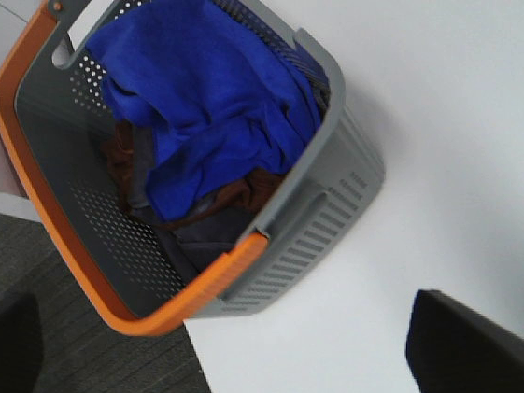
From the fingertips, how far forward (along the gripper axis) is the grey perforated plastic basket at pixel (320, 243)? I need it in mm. 289 millimetres
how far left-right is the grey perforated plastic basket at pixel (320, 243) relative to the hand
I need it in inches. 4 inches right
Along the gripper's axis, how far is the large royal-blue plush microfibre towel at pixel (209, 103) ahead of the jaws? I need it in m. 0.42 metres
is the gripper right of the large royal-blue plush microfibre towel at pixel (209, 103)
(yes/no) yes
